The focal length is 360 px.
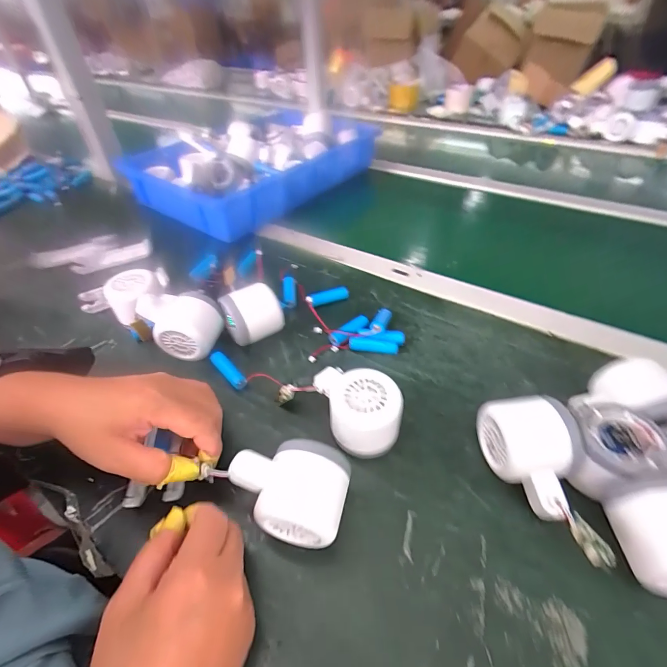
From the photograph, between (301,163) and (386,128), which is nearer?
(301,163)

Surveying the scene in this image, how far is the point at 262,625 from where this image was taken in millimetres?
230

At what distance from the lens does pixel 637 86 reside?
0.785 meters

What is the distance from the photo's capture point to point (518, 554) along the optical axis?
25.3 cm

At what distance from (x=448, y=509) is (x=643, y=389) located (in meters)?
0.181

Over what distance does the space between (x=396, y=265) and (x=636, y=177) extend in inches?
30.65

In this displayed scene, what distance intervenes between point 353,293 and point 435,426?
8.24 inches

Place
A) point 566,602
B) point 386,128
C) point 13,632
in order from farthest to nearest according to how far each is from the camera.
point 386,128 > point 566,602 > point 13,632

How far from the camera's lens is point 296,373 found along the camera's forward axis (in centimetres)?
37.8

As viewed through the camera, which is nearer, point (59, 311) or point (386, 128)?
point (59, 311)

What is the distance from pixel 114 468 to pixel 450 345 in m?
0.328

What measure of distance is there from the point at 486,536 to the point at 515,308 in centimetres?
26.3

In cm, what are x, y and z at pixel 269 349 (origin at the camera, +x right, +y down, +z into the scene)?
(-7.2, 1.8, 40.6)

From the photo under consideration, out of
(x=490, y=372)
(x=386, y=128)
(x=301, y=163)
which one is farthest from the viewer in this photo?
(x=386, y=128)

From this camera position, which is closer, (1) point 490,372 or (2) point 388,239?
(1) point 490,372

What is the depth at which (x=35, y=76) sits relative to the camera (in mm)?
1846

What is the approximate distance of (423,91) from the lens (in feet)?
3.751

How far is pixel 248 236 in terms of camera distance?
593 mm

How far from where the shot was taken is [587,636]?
222 mm

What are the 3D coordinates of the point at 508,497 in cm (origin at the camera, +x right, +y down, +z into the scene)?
(13.7, 12.9, 28.2)

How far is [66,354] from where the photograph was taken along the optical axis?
12.81 inches

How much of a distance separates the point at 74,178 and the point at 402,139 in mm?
838

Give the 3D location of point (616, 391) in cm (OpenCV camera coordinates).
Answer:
(22.9, 4.7, 29.2)
